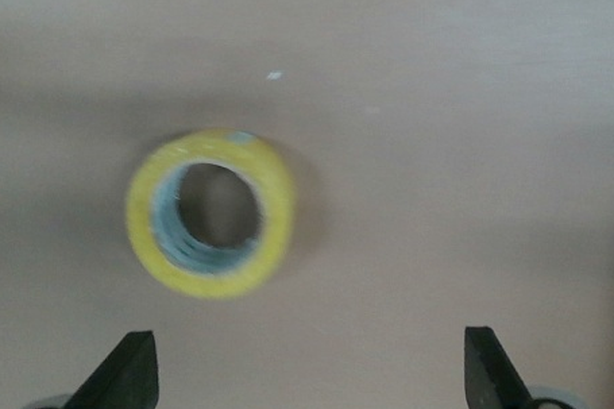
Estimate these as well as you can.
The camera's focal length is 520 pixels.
Prompt: What lateral offset do the fingertips have to make up to be aligned with the tape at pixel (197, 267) in cm? Use signs: + is right.
Response: -9.0

Prompt: Report the depth value at the tape. [cm]
Response: 36.1

